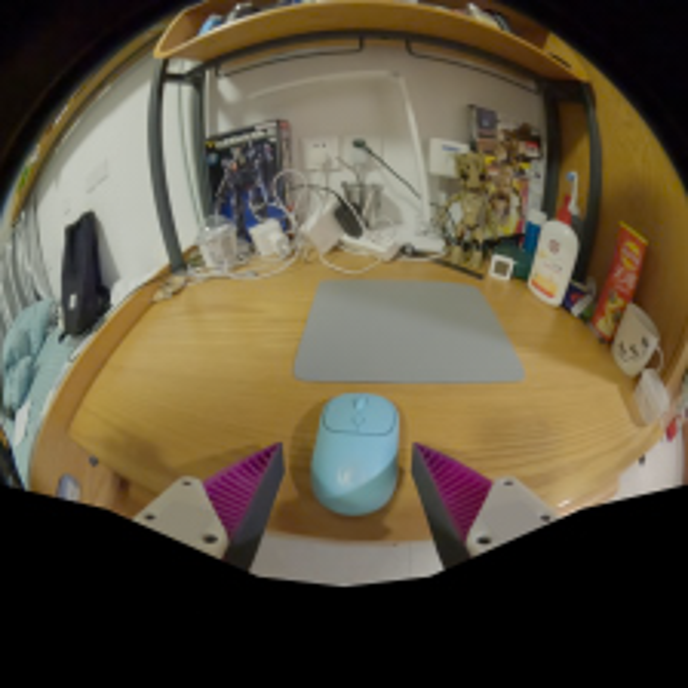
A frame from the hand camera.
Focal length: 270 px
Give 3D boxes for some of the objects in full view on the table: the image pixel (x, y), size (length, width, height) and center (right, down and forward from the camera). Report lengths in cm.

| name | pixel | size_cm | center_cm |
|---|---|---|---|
| light blue computer mouse | [354, 453] | [9.9, 6.1, 3.5] | [1.0, 8.2, 19.2] |

